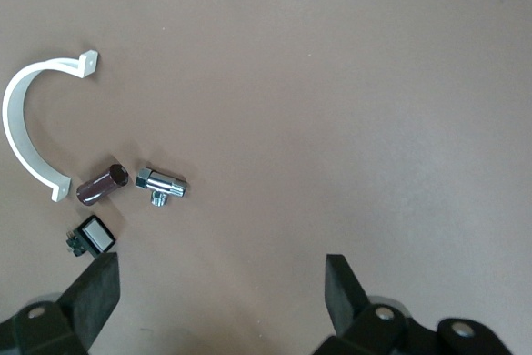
Question: Is the small metal fitting at (163, 186) found on the right side of the jaws from the camera's view? Format: JSON
Answer: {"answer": false}

Question: What's the along-axis gap between the gripper tips and the small metal fitting at (163, 186), in centimeters? Format: JSON
Answer: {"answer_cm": 25.2}

